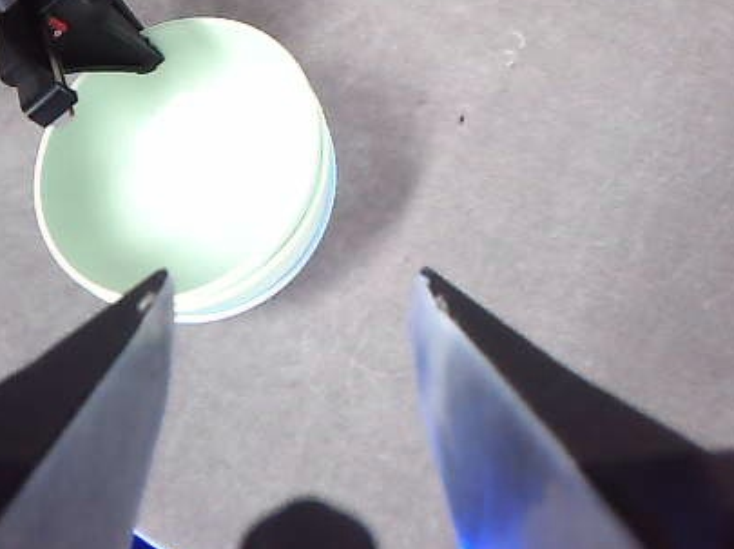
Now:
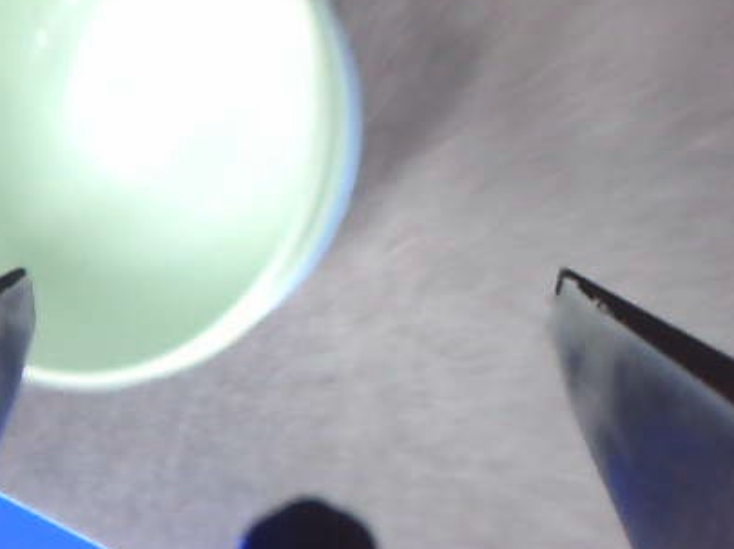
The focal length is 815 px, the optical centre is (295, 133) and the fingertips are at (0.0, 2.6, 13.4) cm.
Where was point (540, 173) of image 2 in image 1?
[445, 251]
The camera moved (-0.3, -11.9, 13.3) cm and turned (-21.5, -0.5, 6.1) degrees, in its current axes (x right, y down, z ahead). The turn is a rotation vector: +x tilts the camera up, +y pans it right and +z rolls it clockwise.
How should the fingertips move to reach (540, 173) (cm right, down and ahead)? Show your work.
Match in image 1: (445, 251)
Lens distortion: small
Without the rotation = (445, 251) rotated by (21.5, 0.5, -6.1) degrees = (451, -76)
Disparity in y = -76 - 173 = -249 px
Pixels from centre = -76 - 133 = -209 px
Depth = (focal length × move down - pixels from centre × move ahead) / disparity = (815 × (-11.9) - (-209) × 13.3) / (-249) = (-9698.5 - (-2779.7)) / (-249) = -6918.8 / (-249) = 27.8 cm
Right of the camera = (x - centre x) × depth / focal length = (540 - 295) × 27.8 / 815 = 8.4 cm
Down from the camera = (y - centre y) × depth / focal length = (173 - 133) × 27.8 / 815 = 1.4 cm
From the fingertips = (right, down, depth) - fingertips = (8.4, 1.4, 27.8) - (0.0, 2.6, 13.4) = (8.4, -1.2, 14.4) cm
Would the fingertips close on that exact spot? no
